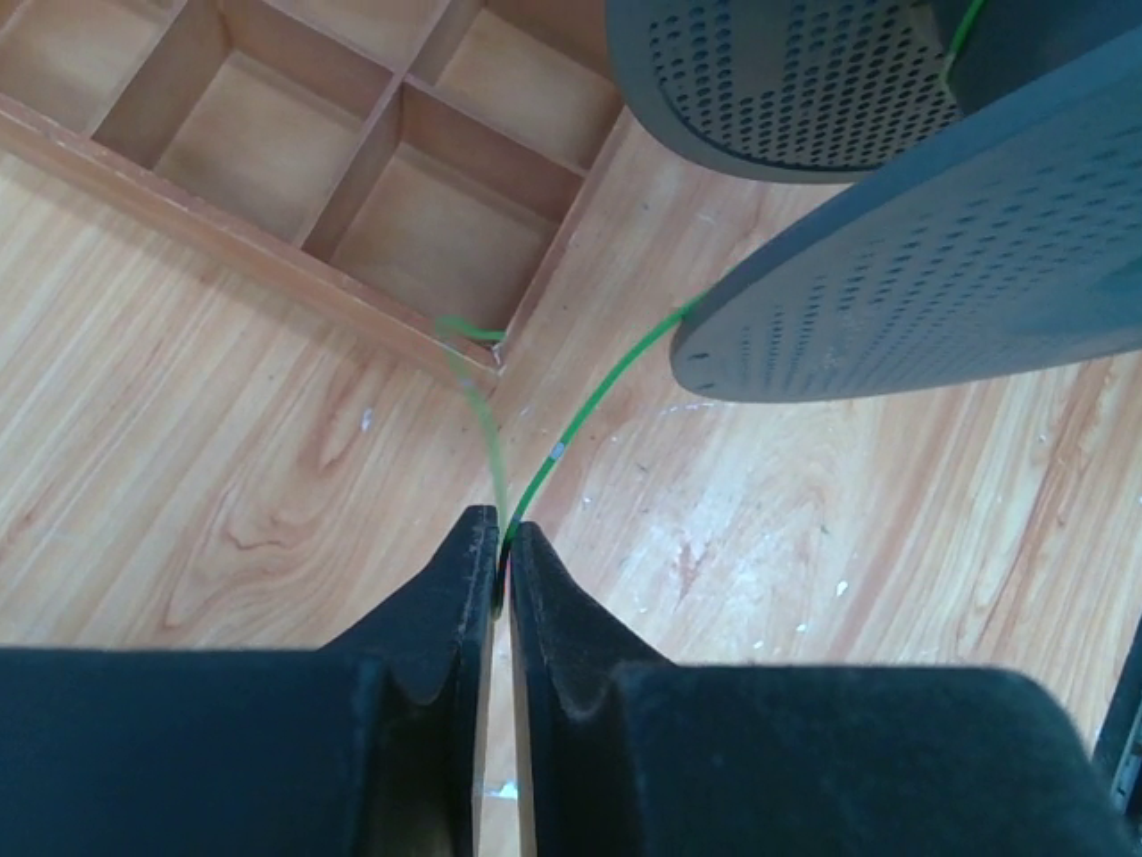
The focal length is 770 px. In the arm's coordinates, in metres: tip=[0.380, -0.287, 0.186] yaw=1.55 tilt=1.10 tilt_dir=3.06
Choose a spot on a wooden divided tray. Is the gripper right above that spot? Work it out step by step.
Wooden divided tray: at (179, 102)
Spot straight below the gripper: (461, 571)
Error right in the image ≈ -0.124 m
Error up in the image ≈ 0.186 m
Image right, in the arm's axes = (cos(yaw), sin(yaw)) = (cos(1.55), sin(1.55)) = (0.021, 1.000)
Image up, in the arm's axes = (-sin(yaw), cos(yaw)) = (-1.000, 0.021)
Move = error right × image right + error up × image up = -0.124 × (0.021, 1.000) + 0.186 × (-1.000, 0.021) = (-0.189, -0.120) m
New position = tip + move = (0.380, -0.287) + (-0.189, -0.120) = (0.191, -0.407) m
Length of the move = √((-0.189)² + (-0.120)²) = 0.224 m
Lined up (within 0.02 m)? 0.224 ≥ 0.02, so no
